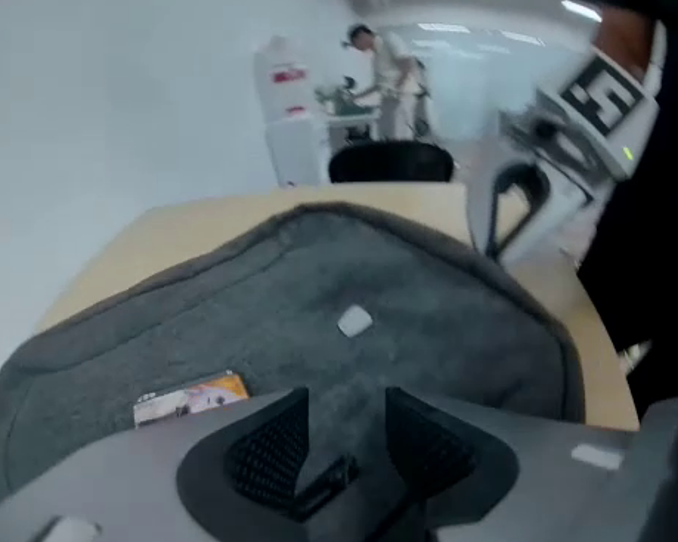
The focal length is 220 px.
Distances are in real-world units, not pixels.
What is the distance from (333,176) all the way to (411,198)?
1.361 ft

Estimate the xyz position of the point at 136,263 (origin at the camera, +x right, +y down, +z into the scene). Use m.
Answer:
(-0.378, -0.020, 0.335)

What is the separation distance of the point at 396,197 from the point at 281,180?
112.8 cm

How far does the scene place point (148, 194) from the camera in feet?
1.937

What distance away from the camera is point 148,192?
0.590 m

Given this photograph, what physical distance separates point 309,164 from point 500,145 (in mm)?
1243

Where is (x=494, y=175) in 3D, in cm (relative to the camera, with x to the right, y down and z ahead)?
(12.4, -7.9, 15.1)

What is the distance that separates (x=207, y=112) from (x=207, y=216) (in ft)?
2.293

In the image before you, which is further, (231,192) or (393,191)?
(231,192)

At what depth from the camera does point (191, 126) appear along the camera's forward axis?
69.9 cm

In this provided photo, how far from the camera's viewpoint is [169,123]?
1.981ft

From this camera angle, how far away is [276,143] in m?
1.165

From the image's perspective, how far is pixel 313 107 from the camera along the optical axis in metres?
1.115

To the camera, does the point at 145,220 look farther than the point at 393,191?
Yes

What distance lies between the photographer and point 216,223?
0.388 metres

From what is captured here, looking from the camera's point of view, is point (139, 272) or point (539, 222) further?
point (139, 272)

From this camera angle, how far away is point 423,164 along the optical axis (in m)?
0.675
